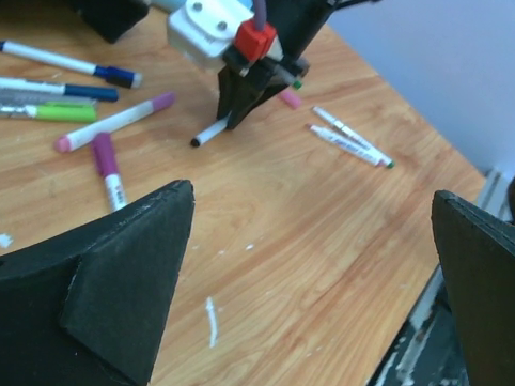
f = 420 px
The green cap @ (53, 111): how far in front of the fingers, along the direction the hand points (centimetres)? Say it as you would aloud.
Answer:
thirteen centimetres
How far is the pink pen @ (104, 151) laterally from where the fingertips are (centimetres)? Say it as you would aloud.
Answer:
sixteen centimetres left
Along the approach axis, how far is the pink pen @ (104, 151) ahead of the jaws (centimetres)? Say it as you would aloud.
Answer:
eleven centimetres
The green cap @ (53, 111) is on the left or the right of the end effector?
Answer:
left
